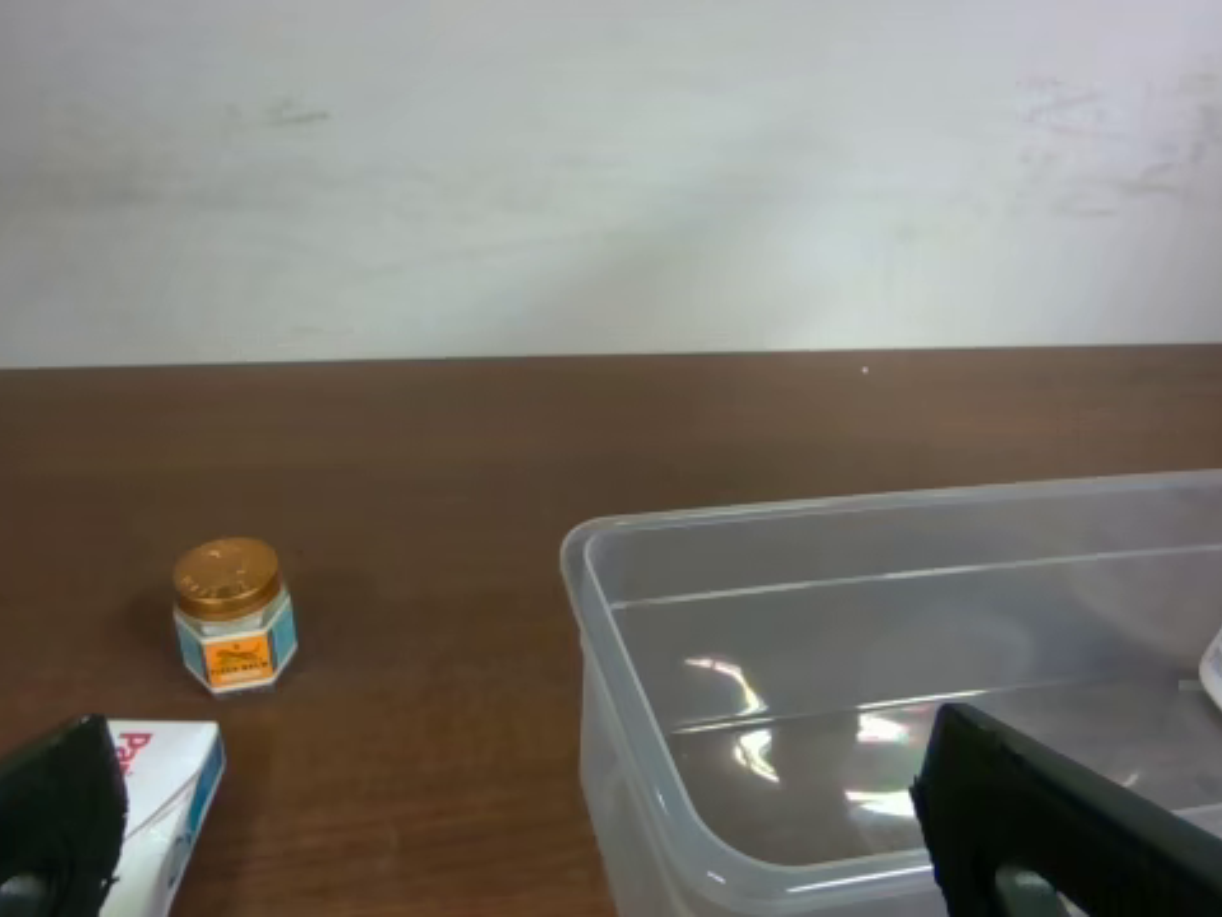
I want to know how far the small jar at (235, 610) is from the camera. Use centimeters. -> Roughly 30.5 centimeters from the viewpoint.
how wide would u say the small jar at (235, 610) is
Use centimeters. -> That'd be about 4.1 centimeters.
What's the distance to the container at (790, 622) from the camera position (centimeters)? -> Around 29.6 centimeters.
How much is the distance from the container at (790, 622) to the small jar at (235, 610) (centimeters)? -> About 20.2 centimeters, straight-line.
